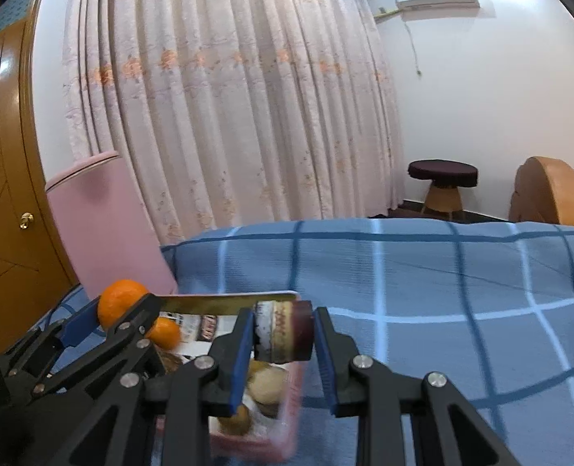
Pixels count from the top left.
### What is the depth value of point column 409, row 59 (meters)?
1.761 m

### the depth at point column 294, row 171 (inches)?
53.1 in

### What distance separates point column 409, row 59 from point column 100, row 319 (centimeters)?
272.7 cm

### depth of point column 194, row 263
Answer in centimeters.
36.6 cm

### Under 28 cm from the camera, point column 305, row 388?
yes

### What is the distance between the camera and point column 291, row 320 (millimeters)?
112 mm

